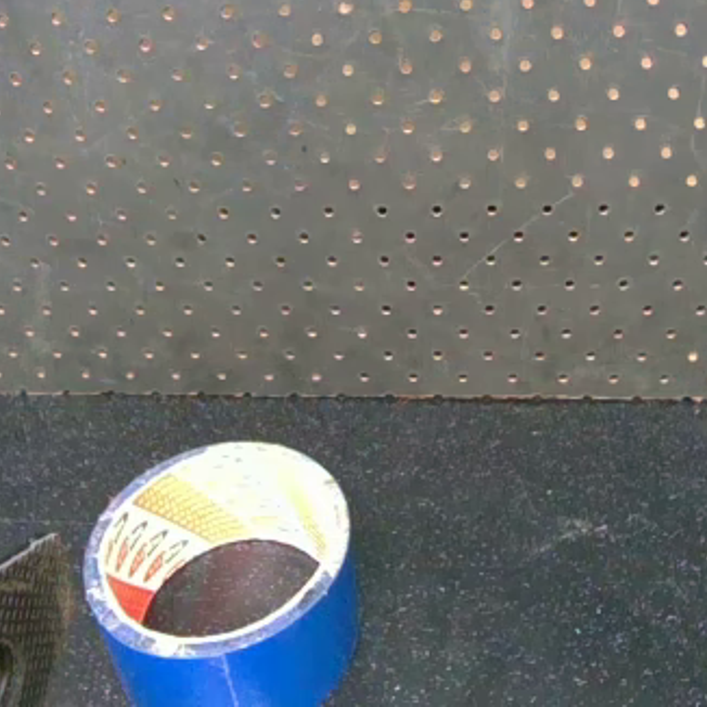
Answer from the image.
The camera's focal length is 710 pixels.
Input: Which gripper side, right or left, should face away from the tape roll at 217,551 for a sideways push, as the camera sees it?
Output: Right.
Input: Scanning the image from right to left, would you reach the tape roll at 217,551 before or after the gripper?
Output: After.
